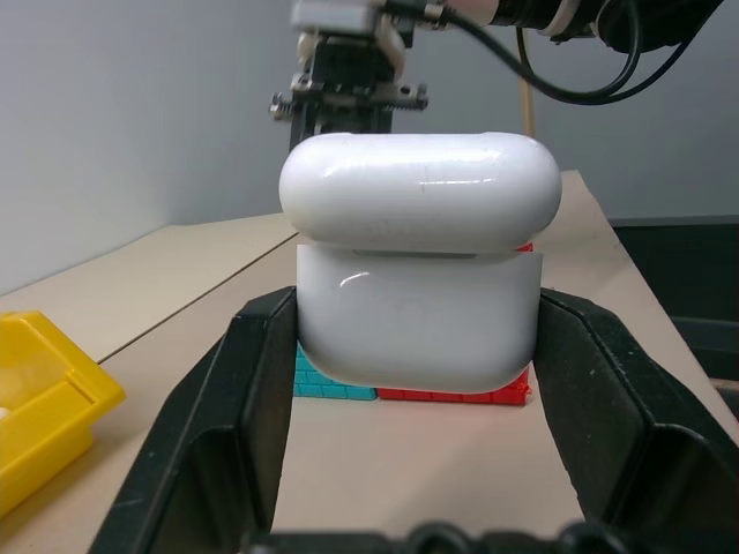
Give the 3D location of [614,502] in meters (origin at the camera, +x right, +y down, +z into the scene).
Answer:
(0.035, 0.032, 0.065)

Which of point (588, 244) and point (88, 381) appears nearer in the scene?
point (88, 381)

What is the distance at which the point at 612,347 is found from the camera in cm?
7.0

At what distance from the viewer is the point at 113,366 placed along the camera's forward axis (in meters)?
0.332

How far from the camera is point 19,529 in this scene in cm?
18.5

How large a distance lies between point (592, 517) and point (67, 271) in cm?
79.9

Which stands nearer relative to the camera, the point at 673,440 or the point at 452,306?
the point at 673,440

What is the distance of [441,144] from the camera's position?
0.258 feet

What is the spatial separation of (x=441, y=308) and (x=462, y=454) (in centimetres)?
10.6

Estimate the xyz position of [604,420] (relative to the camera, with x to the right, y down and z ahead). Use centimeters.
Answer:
(3.5, 2.1, 6.7)

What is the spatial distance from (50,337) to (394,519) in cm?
18.0

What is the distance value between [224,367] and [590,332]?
0.058 meters

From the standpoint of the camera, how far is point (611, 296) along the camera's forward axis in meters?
0.275

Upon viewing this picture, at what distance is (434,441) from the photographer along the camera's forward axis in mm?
182

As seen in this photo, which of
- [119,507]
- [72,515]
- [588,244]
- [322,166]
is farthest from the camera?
[588,244]

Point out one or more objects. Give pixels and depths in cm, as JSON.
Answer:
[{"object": "case", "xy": [416, 306], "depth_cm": 8.8}]

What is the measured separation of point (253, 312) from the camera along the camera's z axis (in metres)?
0.084

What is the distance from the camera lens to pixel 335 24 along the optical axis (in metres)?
0.210
